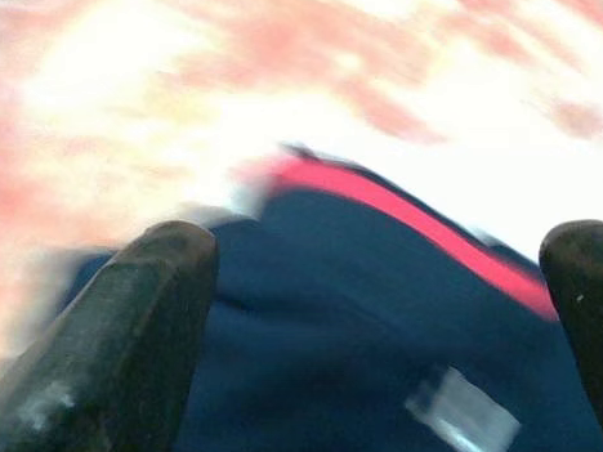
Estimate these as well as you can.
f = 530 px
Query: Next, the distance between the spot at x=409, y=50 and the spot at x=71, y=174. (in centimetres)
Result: About 20.9 cm, straight-line.
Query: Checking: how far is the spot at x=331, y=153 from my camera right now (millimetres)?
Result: Estimated at 273 mm.
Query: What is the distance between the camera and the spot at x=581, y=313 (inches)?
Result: Roughly 3.3 in.
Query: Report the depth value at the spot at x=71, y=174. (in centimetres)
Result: 30.8 cm, roughly.
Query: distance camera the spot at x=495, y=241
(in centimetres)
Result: The camera is 21.6 cm from the spot at x=495, y=241.
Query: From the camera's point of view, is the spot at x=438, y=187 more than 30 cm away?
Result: No.
